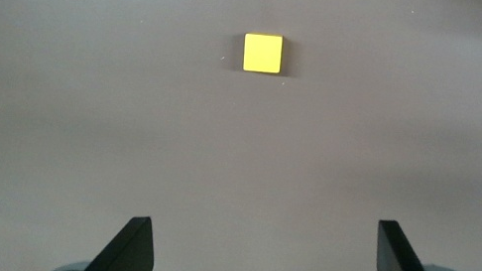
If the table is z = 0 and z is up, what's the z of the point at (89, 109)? 0.0 centimetres.
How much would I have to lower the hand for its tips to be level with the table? 41.5 centimetres.
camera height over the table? 56.4 centimetres.
